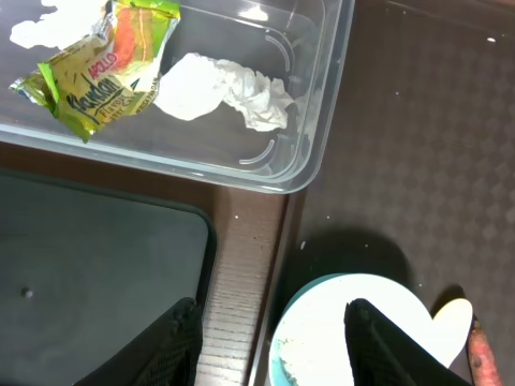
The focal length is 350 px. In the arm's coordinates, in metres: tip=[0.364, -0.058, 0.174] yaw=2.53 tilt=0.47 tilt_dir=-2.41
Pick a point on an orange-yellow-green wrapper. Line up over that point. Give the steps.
Orange-yellow-green wrapper: pixel (93, 85)
Spot straight below the gripper: (243, 235)
Error right in the image ~ -0.095 m
Error up in the image ~ 0.098 m
Image right, in the arm's axes = (cos(yaw), sin(yaw)) = (cos(2.53), sin(2.53)) = (-0.819, 0.574)
Image up, in the arm's axes = (-sin(yaw), cos(yaw)) = (-0.574, -0.819)
Move = error right * image right + error up * image up = -0.095 * (-0.819, 0.574) + 0.098 * (-0.574, -0.819) = (0.022, -0.135) m
Goal = tip + move = (0.364, -0.058) + (0.022, -0.135) = (0.386, -0.193) m
Length of the move = sqrt(0.022**2 + (-0.135)**2) = 0.137 m
Lined up already (within 0.02 m)? 0.137 >= 0.02, so no
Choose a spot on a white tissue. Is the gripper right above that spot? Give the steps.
White tissue: pixel (203, 82)
Spot straight below the gripper: (243, 235)
Error right in the image ~ -0.030 m
Error up in the image ~ 0.109 m
Image right, in the arm's axes = (cos(yaw), sin(yaw)) = (cos(2.53), sin(2.53)) = (-0.819, 0.574)
Image up, in the arm's axes = (-sin(yaw), cos(yaw)) = (-0.574, -0.819)
Move = error right * image right + error up * image up = -0.030 * (-0.819, 0.574) + 0.109 * (-0.574, -0.819) = (-0.038, -0.106) m
Goal = tip + move = (0.364, -0.058) + (-0.038, -0.106) = (0.326, -0.164) m
Length of the move = sqrt((-0.038)**2 + (-0.106)**2) = 0.113 m
Lined up (within 0.02 m)? 0.113 >= 0.02, so no
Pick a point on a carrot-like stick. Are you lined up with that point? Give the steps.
Carrot-like stick: pixel (482, 360)
Spot straight below the gripper: (243, 235)
Error right in the image ~ 0.195 m
Error up in the image ~ -0.102 m
Image right, in the arm's axes = (cos(yaw), sin(yaw)) = (cos(2.53), sin(2.53)) = (-0.819, 0.574)
Image up, in the arm's axes = (-sin(yaw), cos(yaw)) = (-0.574, -0.819)
Move = error right * image right + error up * image up = 0.195 * (-0.819, 0.574) + (-0.102) * (-0.574, -0.819) = (-0.101, 0.195) m
Goal = tip + move = (0.364, -0.058) + (-0.101, 0.195) = (0.263, 0.137) m
Length of the move = sqrt((-0.101)**2 + 0.195**2) = 0.220 m
Lined up (within 0.02 m)? 0.220 >= 0.02, so no
